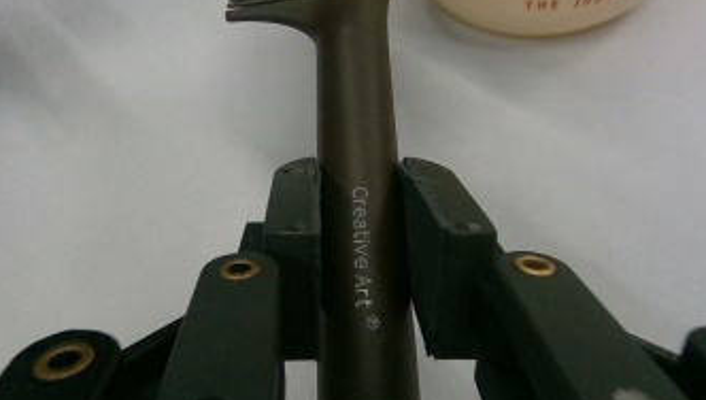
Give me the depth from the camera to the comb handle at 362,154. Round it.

9 cm

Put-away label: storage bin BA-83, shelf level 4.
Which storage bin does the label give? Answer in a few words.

Bin BA-83

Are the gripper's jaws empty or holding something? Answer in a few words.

Holding something

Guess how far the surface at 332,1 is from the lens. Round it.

11 cm

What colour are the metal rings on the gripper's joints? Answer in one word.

Gold

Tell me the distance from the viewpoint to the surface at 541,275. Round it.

7 cm

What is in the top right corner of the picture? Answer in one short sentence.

It is a cream-coloured object with a rounded edge and reddish lettering, partly out of frame.

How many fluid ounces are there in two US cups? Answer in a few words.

16 fluid ounces

